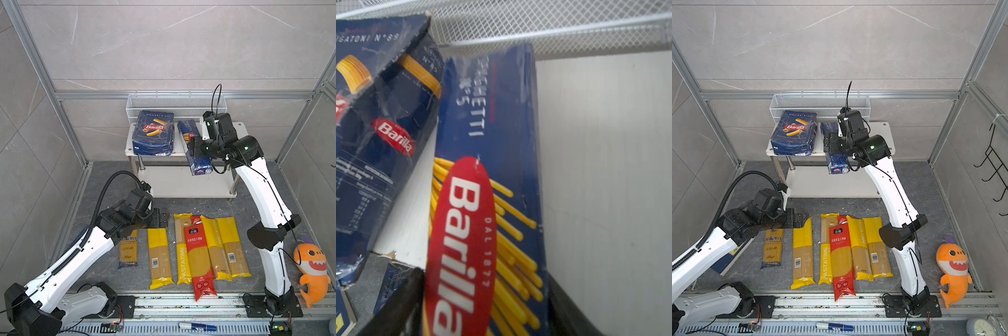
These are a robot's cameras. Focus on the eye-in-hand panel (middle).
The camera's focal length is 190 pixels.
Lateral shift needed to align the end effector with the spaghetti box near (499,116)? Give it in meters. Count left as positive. -0.011
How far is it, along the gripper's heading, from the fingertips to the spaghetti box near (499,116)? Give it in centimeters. 3.0
